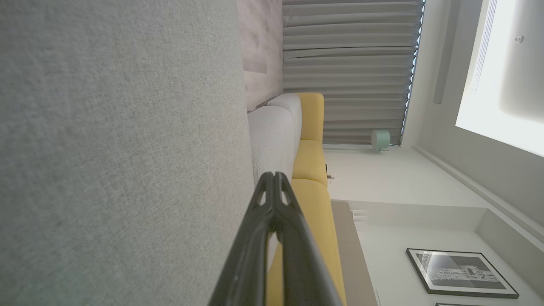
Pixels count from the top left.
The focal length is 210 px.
<question>Pixel (324, 122): less than 300 centimetres from camera? Write 1 for yes and 0 for no.</question>
<answer>0</answer>
<question>Out of pixel (401, 251) and pixel (345, 179), which is closer in? Reply in plain English.</question>
<answer>It's pixel (401, 251).</answer>
<question>depth from camera for pixel (86, 102)
Reply in plain English.</question>
<answer>The camera is 10 centimetres from pixel (86, 102).</answer>
<question>What is the distance between the camera and pixel (411, 264)? Reply in plain English.</question>
<answer>About 159 centimetres from the camera.</answer>
<question>Range to pixel (221, 184)? Reply in plain English.</question>
<answer>Depth: 25 centimetres.</answer>
<question>Where along the depth axis is pixel (110, 247), counting from the camera? Reply in plain English.</question>
<answer>Around 11 centimetres.</answer>
